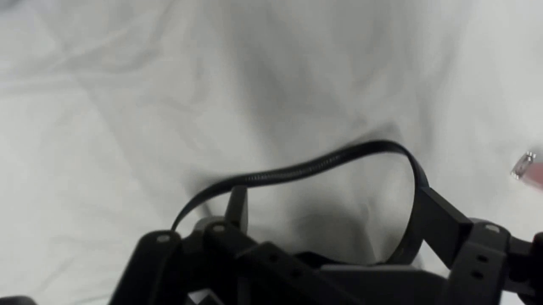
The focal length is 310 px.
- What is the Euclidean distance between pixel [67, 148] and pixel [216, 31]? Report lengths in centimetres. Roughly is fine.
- 19 centimetres.
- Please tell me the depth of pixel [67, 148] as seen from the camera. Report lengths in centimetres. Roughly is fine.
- 31 centimetres.
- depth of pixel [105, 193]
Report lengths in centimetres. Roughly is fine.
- 32 centimetres.
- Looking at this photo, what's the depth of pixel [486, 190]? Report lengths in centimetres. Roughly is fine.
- 32 centimetres.
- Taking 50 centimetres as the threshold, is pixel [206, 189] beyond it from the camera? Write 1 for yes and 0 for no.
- 0
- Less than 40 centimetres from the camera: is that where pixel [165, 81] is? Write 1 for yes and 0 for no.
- 1
